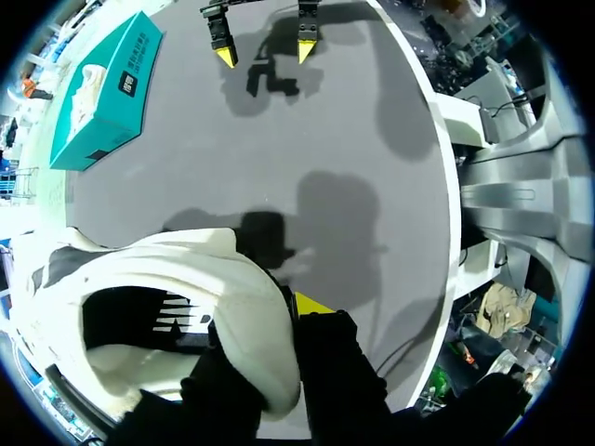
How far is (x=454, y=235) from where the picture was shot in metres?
0.31

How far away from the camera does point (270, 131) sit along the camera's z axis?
0.30 m

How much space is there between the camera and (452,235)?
0.31 m

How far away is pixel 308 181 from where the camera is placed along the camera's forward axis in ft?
1.00

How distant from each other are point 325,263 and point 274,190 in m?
0.14

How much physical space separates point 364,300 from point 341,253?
0.10 metres

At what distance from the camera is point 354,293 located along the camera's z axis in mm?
318

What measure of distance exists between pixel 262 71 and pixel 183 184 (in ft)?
0.84

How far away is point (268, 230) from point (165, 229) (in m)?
0.20

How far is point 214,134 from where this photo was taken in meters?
0.30

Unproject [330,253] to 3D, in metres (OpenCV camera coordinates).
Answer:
(0.064, 0.050, 0.313)

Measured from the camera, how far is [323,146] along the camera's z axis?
0.978ft

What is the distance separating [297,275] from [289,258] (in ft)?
0.10

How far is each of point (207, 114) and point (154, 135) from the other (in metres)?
0.13

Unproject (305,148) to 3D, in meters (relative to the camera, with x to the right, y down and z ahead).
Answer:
(0.023, -0.119, 0.299)

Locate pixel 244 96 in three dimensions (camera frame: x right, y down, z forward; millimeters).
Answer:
(-82, -225, 292)

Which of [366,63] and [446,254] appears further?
[446,254]

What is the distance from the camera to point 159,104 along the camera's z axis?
293mm

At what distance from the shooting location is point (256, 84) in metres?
0.29
